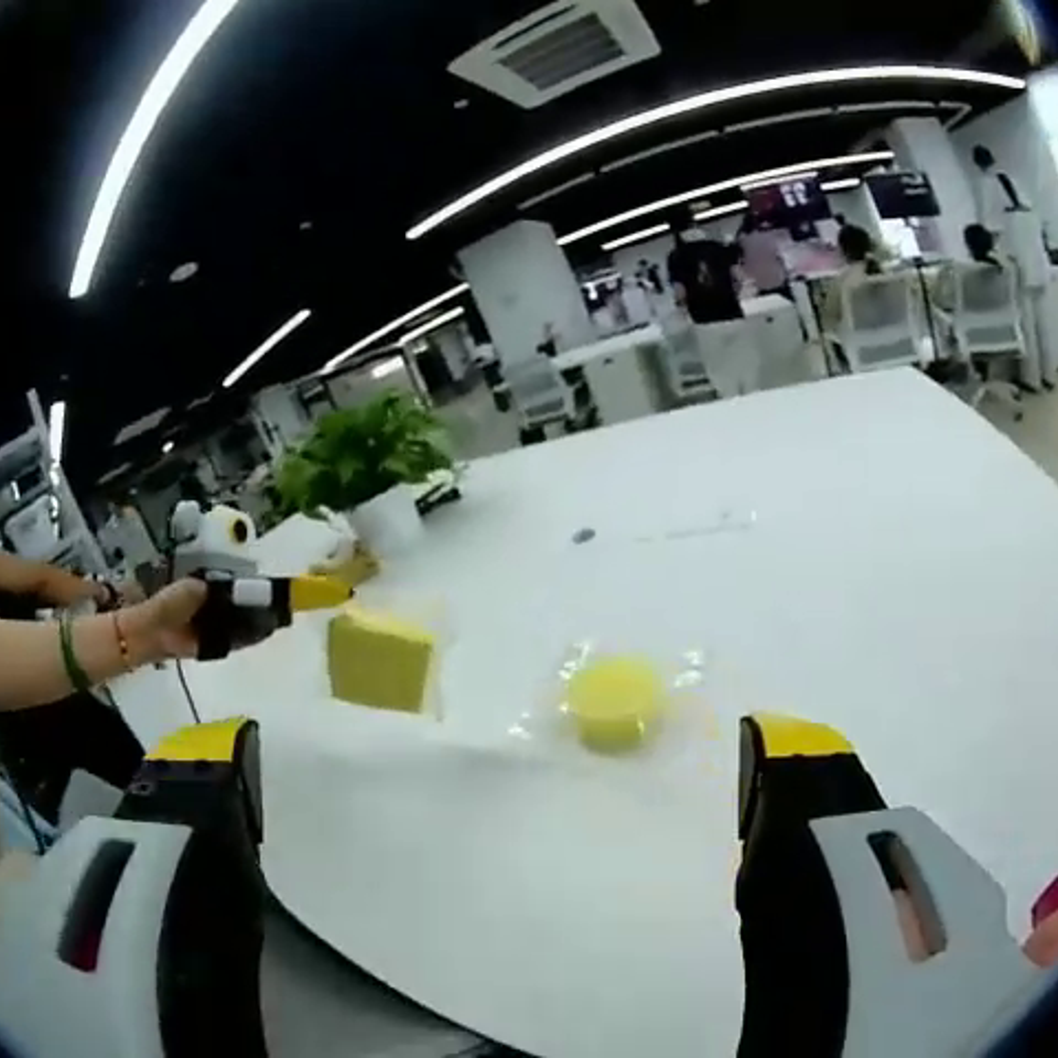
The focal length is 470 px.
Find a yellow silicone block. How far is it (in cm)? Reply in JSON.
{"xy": [378, 655], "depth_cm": 34.4}
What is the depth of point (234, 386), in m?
5.003
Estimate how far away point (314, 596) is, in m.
0.349
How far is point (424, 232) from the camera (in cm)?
408.8
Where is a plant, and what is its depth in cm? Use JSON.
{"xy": [364, 450], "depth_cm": 87.4}
